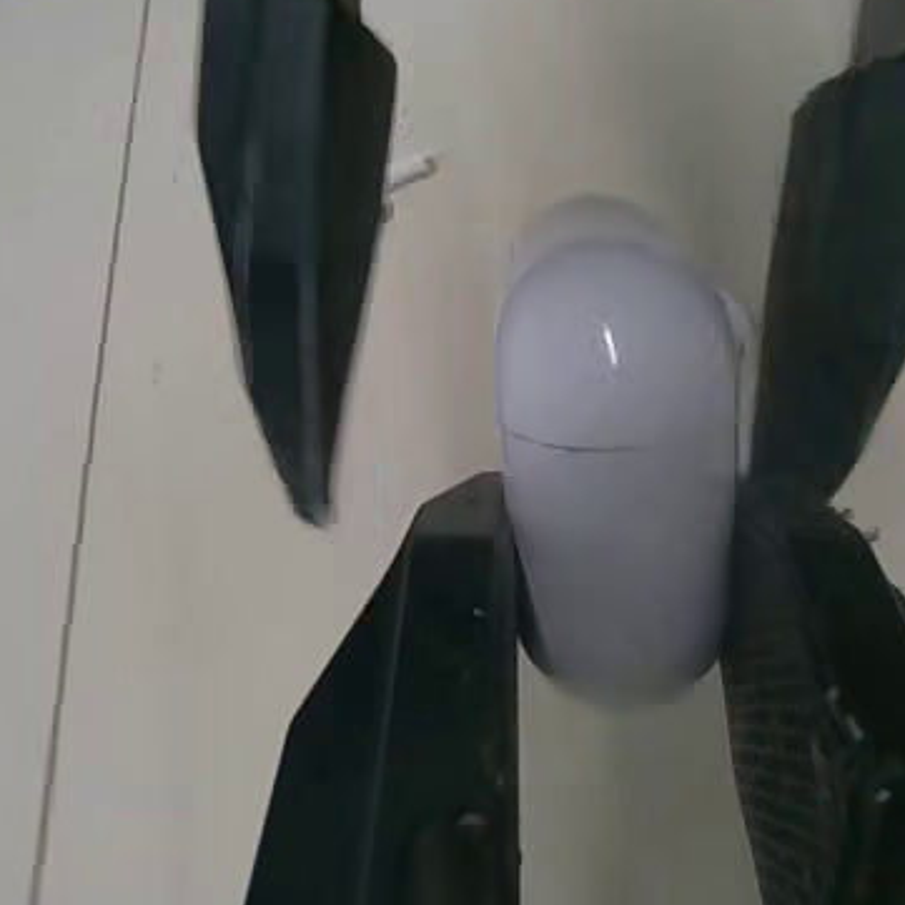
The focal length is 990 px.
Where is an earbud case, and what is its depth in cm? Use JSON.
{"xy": [617, 447], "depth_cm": 7.7}
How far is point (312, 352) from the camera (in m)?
0.089
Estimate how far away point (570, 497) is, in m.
0.077
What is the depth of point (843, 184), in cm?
9.0
